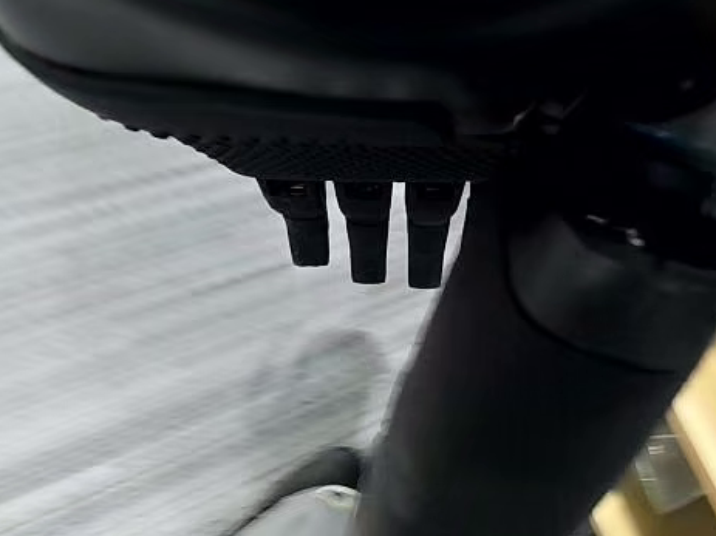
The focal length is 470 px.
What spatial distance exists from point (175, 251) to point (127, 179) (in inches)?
4.06

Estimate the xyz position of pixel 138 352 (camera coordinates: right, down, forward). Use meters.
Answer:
(-0.229, 0.090, 0.527)

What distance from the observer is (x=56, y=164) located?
57.2cm

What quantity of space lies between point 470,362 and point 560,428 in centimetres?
1.4

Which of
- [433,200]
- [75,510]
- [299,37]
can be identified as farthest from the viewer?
[75,510]

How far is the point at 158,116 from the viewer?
0.062 metres

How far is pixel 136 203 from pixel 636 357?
598 millimetres

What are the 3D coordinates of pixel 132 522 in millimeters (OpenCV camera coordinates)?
(-216, 247, 484)

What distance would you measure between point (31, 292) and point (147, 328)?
0.391 ft

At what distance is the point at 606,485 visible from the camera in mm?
61

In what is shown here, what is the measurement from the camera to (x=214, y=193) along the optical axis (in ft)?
1.926

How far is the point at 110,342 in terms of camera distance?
0.526 m

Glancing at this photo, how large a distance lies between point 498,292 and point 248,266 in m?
0.528

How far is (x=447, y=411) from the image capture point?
0.068m

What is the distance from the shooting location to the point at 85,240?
1.810ft

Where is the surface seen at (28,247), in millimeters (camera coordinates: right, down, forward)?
(-347, -22, 542)

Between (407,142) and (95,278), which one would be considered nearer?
(407,142)

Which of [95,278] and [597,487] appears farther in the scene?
[95,278]

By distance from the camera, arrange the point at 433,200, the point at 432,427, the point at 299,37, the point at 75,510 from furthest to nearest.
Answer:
the point at 75,510 → the point at 433,200 → the point at 432,427 → the point at 299,37

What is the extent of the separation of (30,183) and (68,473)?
312 millimetres

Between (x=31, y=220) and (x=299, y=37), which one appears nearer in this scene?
(x=299, y=37)

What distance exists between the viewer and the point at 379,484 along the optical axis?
0.281 feet

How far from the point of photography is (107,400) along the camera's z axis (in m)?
0.510
